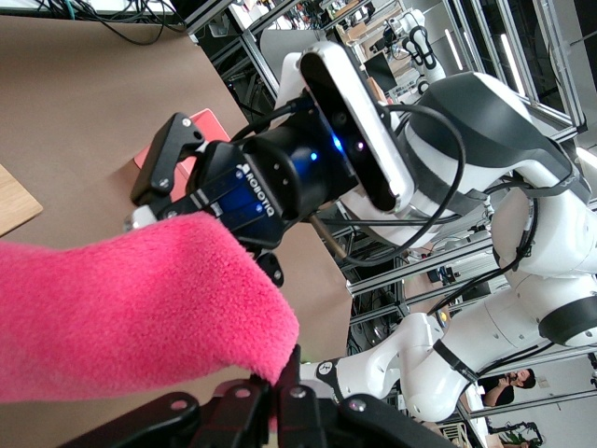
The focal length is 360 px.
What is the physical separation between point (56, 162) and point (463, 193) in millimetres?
652

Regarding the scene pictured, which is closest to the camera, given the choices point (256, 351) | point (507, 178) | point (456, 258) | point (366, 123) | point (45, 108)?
point (256, 351)

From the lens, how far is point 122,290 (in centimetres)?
14.6

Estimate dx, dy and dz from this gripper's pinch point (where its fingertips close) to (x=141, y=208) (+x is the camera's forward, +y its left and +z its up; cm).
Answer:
(4.5, 8.3, 7.4)

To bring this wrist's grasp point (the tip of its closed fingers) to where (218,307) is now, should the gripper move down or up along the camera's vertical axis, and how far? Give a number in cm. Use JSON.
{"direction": "up", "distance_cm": 3.1}

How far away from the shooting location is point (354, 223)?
0.300 meters

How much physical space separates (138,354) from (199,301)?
32mm

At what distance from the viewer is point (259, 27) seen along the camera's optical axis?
177.6 centimetres

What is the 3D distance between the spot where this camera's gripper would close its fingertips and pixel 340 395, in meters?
0.770

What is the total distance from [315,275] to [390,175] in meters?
1.168

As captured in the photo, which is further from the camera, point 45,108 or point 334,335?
point 334,335

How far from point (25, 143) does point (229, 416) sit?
0.679 metres

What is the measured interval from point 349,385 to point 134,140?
2.463ft

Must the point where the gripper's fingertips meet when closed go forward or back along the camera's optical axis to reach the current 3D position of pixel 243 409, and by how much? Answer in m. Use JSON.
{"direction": "back", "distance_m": 0.056}

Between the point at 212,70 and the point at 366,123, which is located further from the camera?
the point at 212,70

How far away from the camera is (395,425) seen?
99mm

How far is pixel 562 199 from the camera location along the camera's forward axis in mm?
410

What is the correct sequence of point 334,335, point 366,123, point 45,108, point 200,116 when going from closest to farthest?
point 366,123 → point 45,108 → point 200,116 → point 334,335

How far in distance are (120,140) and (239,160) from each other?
0.663 meters

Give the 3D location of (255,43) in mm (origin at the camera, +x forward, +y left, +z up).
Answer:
(1825, 235, 937)

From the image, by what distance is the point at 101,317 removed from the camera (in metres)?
0.143

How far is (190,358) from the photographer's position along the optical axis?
0.460ft

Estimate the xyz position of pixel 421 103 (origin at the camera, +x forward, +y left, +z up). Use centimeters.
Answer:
(29.4, -9.8, 10.2)

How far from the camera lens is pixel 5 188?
1.696 feet

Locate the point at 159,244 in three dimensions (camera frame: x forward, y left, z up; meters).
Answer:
(0.154, 0.061, -0.007)

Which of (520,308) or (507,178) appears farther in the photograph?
(520,308)

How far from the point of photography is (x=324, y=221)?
28.6cm
